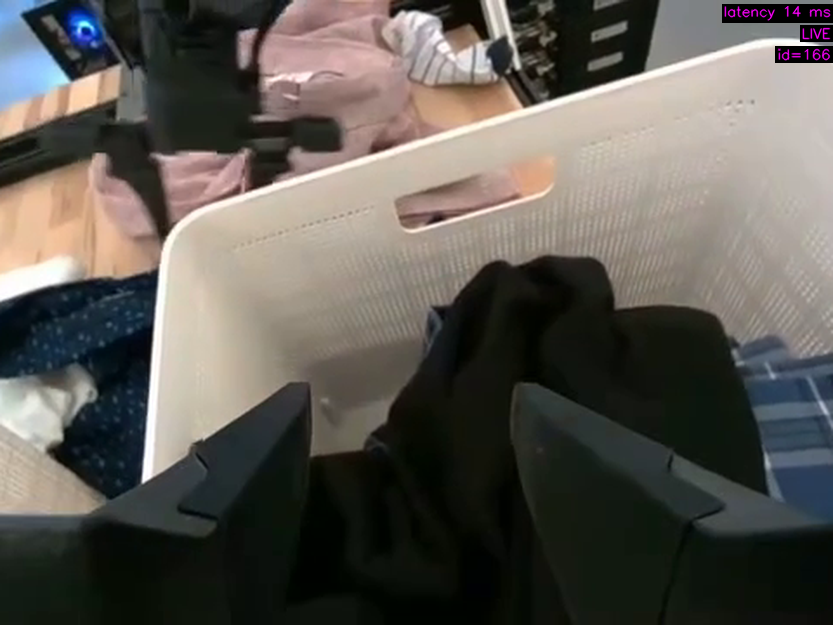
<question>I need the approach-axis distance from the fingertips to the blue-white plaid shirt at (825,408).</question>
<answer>About 0.101 metres</answer>
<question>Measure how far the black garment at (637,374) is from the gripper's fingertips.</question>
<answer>About 0.124 metres</answer>
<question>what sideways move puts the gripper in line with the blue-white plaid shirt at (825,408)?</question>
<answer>Right: 0.176 metres</answer>
